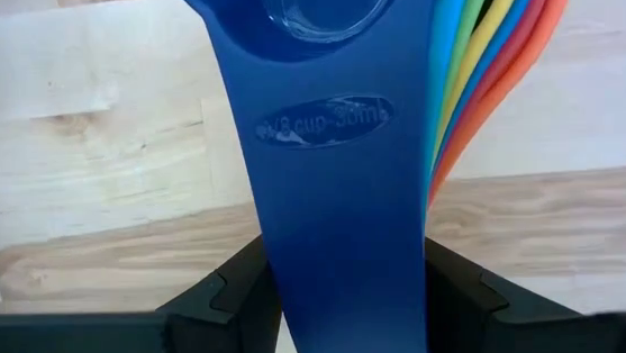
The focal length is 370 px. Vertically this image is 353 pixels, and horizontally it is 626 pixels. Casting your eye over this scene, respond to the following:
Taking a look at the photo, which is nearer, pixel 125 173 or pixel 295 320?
pixel 295 320

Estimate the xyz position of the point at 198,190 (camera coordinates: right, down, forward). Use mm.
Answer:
(-50, 6, 157)

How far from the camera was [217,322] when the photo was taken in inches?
2.05

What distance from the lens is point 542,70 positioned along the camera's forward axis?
14.0 cm

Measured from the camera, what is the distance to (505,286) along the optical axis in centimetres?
6.8

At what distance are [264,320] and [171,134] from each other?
0.103 metres

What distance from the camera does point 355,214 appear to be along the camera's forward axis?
0.069 m

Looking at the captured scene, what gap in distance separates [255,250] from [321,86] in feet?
0.140

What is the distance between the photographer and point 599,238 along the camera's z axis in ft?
0.510

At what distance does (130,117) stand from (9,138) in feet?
0.189

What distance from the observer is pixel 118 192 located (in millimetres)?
159

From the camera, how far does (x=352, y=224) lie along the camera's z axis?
7.0 centimetres

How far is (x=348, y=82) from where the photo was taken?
61mm

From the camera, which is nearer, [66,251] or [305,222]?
[305,222]

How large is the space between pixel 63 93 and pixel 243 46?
0.419 feet

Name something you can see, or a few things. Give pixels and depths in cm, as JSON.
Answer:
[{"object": "dark blue handle", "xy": [344, 231], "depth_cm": 7.1}]

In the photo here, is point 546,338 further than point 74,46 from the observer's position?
No

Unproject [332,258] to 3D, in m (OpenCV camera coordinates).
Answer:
(0.004, 0.016, 0.074)
